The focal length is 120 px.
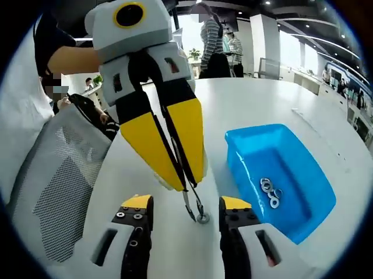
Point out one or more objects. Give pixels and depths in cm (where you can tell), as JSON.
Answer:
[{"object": "washer", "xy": [202, 218], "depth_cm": 12.9}, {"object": "tweezers", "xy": [199, 205]}]

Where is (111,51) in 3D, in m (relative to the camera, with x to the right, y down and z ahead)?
(-0.070, -0.084, 0.075)

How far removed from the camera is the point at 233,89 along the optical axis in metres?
0.46

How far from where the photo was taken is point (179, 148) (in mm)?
69

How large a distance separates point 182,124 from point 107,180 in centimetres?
20.4

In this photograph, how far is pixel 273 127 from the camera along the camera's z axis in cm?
17.0

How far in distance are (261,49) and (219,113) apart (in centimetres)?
419.5

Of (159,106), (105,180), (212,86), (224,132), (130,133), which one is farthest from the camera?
(212,86)

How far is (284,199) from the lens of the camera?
0.395 ft

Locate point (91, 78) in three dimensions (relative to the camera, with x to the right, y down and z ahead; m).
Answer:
(-2.895, -1.929, 2.520)

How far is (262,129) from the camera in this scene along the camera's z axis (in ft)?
0.56

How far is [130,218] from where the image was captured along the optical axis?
0.221 feet

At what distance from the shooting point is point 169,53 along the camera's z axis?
0.09m

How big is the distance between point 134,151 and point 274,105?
1.440 ft

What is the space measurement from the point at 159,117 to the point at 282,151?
12.32 inches

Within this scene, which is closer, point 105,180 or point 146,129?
point 146,129

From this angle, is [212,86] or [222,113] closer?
[222,113]

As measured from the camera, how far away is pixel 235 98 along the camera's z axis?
0.38m
